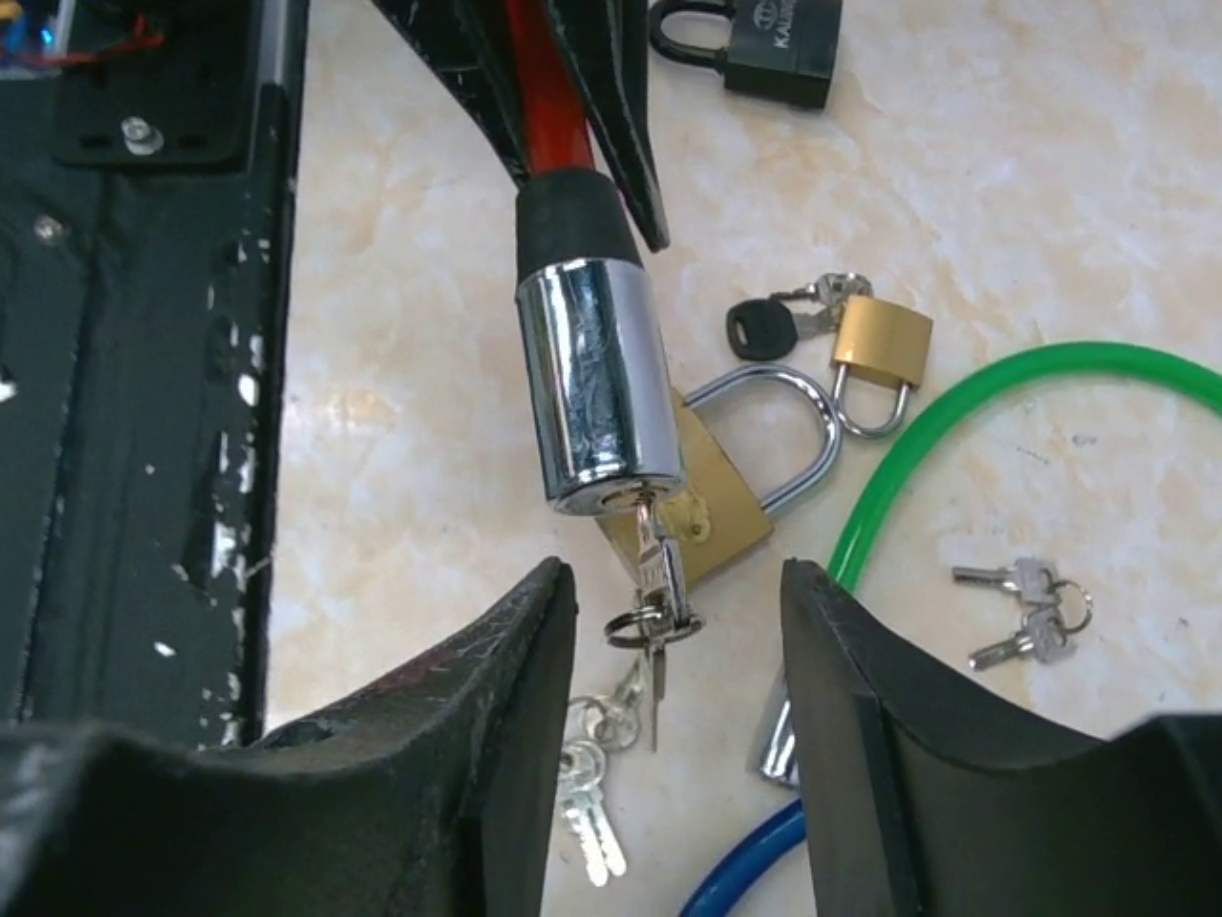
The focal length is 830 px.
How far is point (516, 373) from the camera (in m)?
0.32
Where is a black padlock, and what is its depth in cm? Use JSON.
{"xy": [776, 62], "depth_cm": 36.2}
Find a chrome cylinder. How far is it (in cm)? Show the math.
Location: (590, 333)
Opposite edges: (577, 261), (619, 510)
Apparent span = √((619 − 577)² + (510 − 261)²) = 253 px
True span ≈ 4.3 cm
Distance from the camera = focal length × true span / apparent span = 830 × 4.3 / 253 = 14.1 cm
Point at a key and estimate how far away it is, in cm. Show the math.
Location: (1030, 577)
Opposite edges: (955, 581), (1056, 581)
Apparent span = 1056 − 955 = 101 px
True span ≈ 3.9 cm
Distance from the camera = focal length × true span / apparent span = 830 × 3.9 / 101 = 32.0 cm
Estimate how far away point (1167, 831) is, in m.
0.03
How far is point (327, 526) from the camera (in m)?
0.29
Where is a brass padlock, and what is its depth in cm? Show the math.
Location: (883, 335)
Opposite edges: (860, 436), (893, 304)
Apparent span = √((893 − 860)² + (436 − 304)²) = 136 px
True span ≈ 5.5 cm
Distance from the camera = focal length × true span / apparent span = 830 × 5.5 / 136 = 33.6 cm
